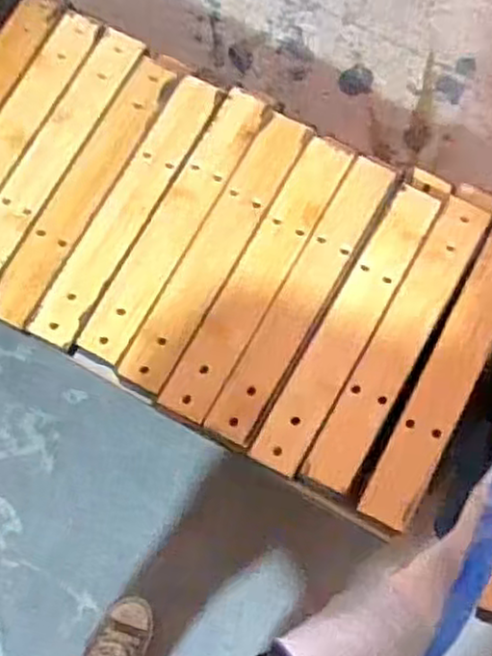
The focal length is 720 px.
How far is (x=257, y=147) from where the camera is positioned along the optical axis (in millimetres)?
443

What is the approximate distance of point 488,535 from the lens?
1.129ft

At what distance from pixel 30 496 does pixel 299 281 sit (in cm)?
110.6

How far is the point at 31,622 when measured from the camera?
1.291 metres

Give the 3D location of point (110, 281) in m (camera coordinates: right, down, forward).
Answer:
(-0.078, -0.025, 0.421)

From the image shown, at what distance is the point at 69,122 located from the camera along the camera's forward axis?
0.453 meters

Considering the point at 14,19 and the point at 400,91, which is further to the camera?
the point at 400,91

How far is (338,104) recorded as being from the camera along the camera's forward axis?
62.2cm

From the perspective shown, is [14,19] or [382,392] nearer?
[382,392]

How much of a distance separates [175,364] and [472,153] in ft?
1.110

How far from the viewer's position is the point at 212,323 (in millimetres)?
409

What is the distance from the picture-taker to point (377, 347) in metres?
0.399

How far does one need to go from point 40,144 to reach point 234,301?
0.155 meters

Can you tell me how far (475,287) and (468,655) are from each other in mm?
1029

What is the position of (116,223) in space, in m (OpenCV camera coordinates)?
(-0.075, -0.058, 0.431)

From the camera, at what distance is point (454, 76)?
63.1 cm

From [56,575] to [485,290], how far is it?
1140mm

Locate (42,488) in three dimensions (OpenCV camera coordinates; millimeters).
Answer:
(-391, 312, 1361)

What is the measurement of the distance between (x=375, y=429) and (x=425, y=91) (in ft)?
1.169

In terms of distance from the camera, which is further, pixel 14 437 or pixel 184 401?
pixel 14 437

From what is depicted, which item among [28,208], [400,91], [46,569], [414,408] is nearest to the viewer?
[414,408]

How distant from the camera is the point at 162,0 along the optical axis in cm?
66.7

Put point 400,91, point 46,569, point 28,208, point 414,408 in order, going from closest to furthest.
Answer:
point 414,408, point 28,208, point 400,91, point 46,569
